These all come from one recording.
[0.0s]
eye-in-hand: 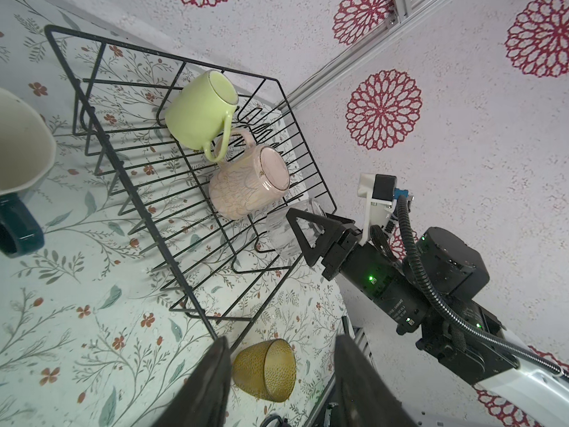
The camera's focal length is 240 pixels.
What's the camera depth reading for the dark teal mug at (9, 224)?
That's 172 millimetres.
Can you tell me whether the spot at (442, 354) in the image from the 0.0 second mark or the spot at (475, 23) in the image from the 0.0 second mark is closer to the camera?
The spot at (442, 354) in the image from the 0.0 second mark, I think.
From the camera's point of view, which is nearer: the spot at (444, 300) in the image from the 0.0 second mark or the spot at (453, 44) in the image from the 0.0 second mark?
The nearer one is the spot at (444, 300) in the image from the 0.0 second mark.
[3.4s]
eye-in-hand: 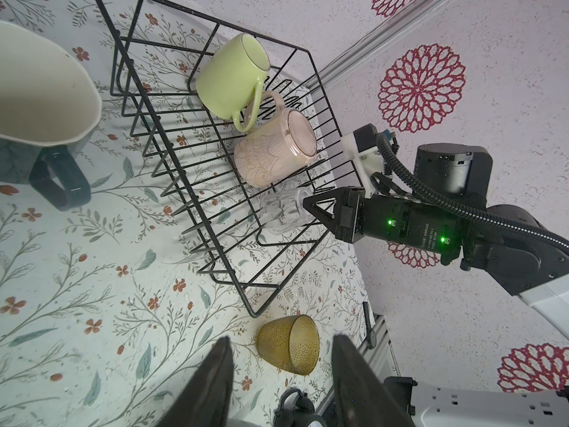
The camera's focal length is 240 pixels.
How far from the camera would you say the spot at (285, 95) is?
Maybe 645 millimetres.
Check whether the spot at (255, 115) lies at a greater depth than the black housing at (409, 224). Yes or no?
Yes.
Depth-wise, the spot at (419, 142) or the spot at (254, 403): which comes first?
Should be the spot at (254, 403).
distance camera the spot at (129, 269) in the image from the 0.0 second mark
311 millimetres from the camera.
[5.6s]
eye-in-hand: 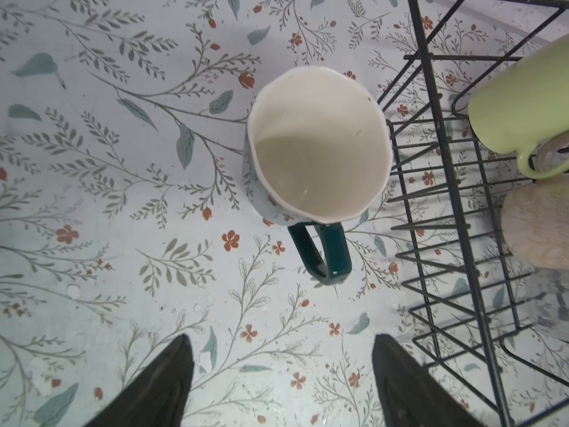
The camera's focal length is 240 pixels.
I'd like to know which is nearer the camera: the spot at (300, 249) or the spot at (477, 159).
That's the spot at (300, 249).
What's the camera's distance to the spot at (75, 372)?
186 millimetres from the camera.
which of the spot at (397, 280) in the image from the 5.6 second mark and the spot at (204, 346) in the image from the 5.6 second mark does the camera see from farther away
The spot at (397, 280) in the image from the 5.6 second mark, by depth.
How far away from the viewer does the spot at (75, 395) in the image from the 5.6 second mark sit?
I'd estimate 185 millimetres.
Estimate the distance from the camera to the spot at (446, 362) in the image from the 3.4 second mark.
Depth: 675 millimetres.
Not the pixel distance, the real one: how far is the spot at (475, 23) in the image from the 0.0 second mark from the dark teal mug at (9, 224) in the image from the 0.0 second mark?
Best guess: 869 millimetres.
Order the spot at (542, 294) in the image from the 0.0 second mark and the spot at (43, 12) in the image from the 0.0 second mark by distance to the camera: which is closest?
the spot at (43, 12) in the image from the 0.0 second mark
